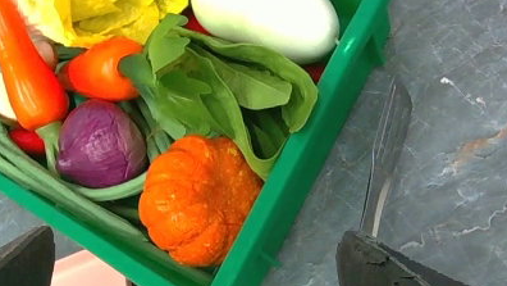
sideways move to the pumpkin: 0.003 m right.
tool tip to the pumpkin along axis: 0.092 m.
